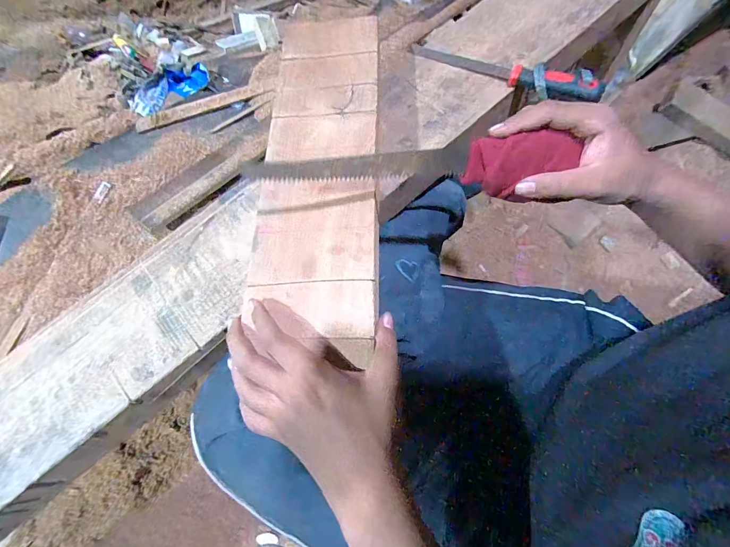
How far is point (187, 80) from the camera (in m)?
0.938
